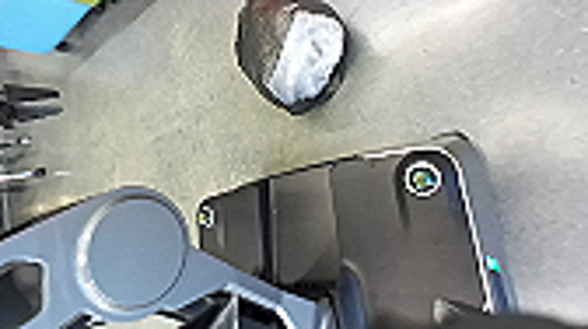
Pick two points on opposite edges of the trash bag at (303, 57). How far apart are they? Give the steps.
Real span ≈ 28.2 cm
Endpoints: (239, 57), (344, 57)
Span in pixels = 344 - 239 = 105 px
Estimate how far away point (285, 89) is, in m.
0.813
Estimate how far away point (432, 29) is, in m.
0.763
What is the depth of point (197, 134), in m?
1.256
